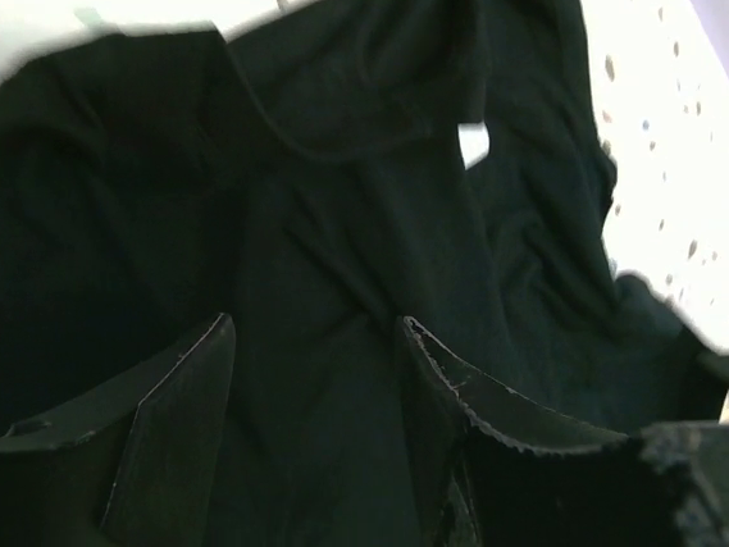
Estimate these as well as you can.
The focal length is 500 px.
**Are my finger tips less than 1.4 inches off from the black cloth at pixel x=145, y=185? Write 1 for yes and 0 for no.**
0

